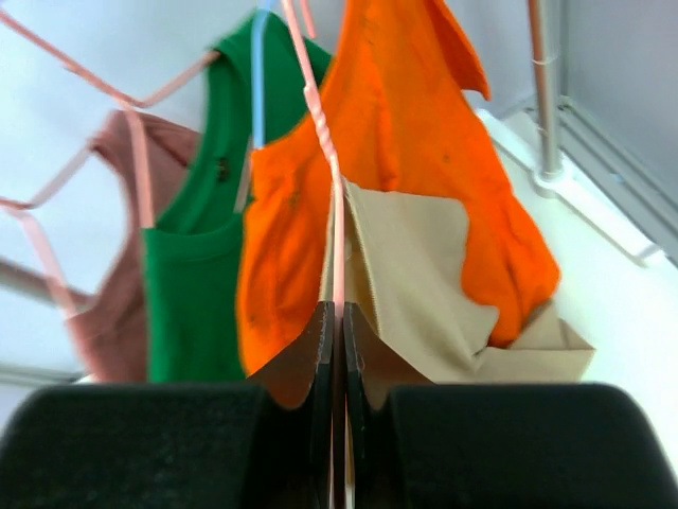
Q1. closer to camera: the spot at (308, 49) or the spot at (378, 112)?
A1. the spot at (378, 112)

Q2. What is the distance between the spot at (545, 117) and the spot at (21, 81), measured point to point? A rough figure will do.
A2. roughly 60 cm

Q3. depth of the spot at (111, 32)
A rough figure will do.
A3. roughly 45 cm

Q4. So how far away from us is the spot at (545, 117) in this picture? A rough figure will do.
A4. roughly 50 cm

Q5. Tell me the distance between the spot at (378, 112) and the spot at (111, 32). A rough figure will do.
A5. roughly 33 cm

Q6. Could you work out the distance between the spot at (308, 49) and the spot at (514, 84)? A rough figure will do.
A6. roughly 42 cm

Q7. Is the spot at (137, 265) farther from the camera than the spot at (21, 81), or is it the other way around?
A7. the spot at (21, 81)

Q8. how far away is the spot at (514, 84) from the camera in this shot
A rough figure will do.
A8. roughly 70 cm

